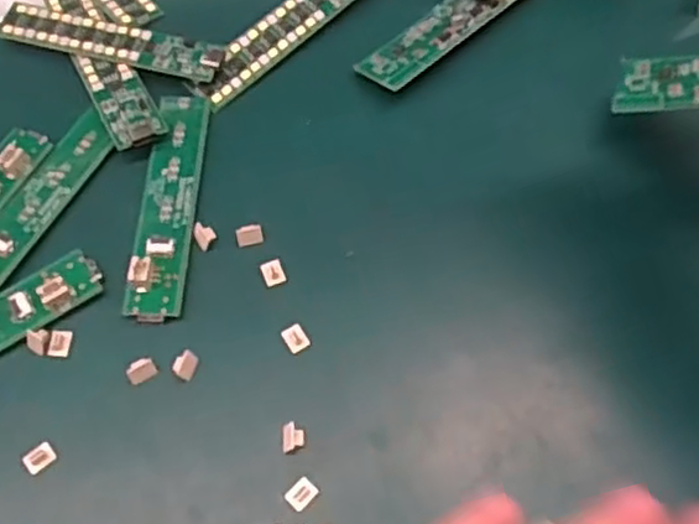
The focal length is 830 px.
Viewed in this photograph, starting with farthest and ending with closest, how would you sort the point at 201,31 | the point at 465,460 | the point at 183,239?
the point at 201,31, the point at 183,239, the point at 465,460

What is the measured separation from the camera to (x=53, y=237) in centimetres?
26.5

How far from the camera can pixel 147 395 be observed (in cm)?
24.6

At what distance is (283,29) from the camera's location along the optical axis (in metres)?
0.30

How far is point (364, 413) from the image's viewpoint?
0.795 ft

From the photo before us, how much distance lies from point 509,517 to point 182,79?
7.10 inches

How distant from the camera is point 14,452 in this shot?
0.784 feet

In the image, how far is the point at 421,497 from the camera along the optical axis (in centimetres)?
23.1

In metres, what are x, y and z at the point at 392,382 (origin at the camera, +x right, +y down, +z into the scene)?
(0.013, 0.036, 0.246)

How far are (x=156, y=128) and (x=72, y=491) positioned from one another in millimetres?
117

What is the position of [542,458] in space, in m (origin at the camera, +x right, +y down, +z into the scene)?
(0.055, 0.056, 0.236)

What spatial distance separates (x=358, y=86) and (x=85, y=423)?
0.14m

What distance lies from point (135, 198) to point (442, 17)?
0.420ft

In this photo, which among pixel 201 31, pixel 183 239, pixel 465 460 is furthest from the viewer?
pixel 201 31

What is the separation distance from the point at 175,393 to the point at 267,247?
5.4cm

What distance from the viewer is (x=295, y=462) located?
23.7 cm

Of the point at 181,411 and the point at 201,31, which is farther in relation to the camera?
the point at 201,31

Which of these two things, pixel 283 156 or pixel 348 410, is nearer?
pixel 348 410

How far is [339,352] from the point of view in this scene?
0.822 feet

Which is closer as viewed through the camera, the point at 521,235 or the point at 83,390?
the point at 83,390

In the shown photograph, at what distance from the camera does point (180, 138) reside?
0.926 feet

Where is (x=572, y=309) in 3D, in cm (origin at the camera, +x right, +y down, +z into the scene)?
(7.1, 1.5, 26.5)

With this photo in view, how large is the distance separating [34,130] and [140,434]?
0.11 m
